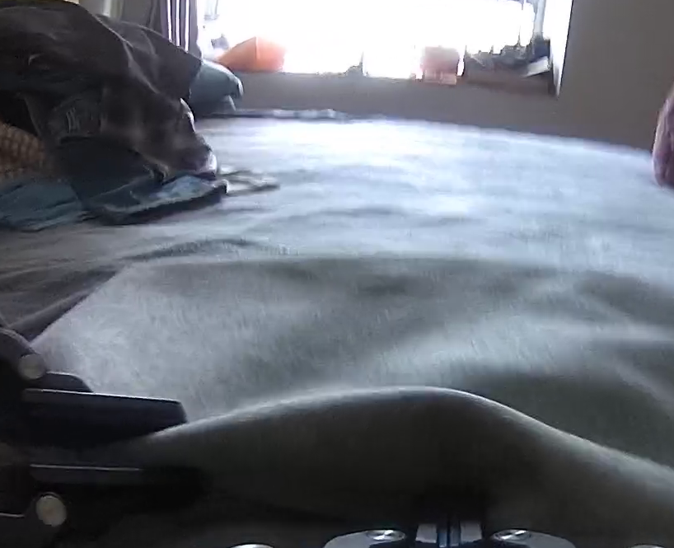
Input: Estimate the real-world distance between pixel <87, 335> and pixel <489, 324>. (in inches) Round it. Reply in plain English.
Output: 7 inches or so.
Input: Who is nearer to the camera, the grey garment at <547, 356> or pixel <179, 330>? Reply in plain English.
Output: That would be the grey garment at <547, 356>.
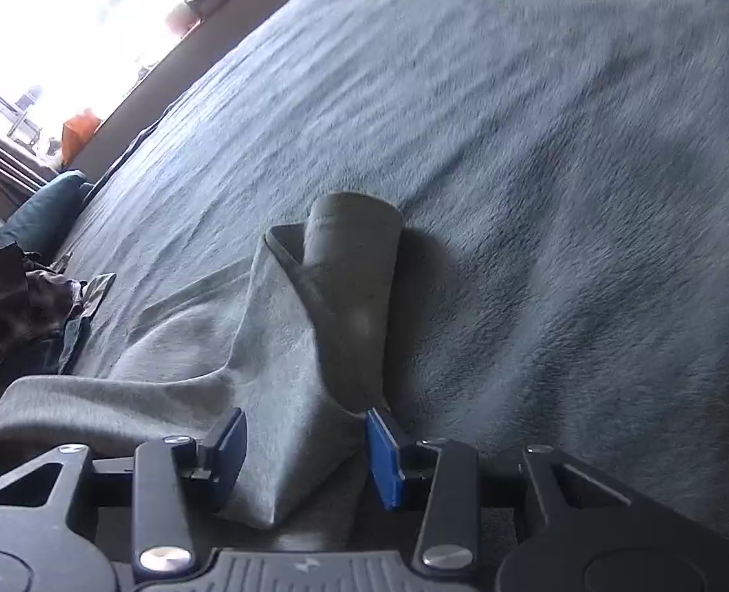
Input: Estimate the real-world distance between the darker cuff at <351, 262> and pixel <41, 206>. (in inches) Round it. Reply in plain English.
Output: 58 inches or so.
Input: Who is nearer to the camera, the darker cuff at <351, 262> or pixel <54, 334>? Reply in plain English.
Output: That would be the darker cuff at <351, 262>.
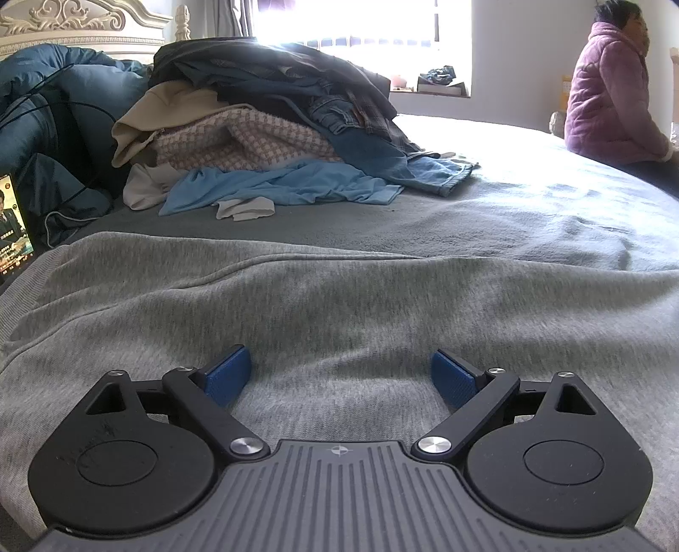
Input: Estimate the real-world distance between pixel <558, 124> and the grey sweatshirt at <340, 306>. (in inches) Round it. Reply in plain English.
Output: 71 inches or so.
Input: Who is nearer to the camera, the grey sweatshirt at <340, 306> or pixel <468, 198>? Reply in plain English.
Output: That would be the grey sweatshirt at <340, 306>.
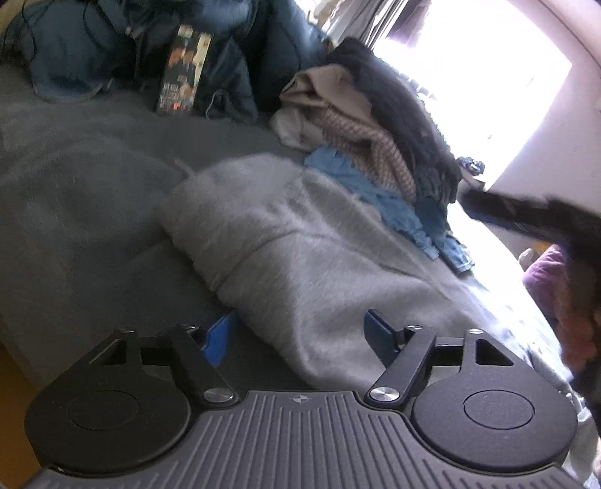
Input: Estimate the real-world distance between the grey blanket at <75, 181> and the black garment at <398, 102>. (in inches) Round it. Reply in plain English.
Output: 24 inches or so.
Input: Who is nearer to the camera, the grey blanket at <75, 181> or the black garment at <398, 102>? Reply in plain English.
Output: That would be the grey blanket.
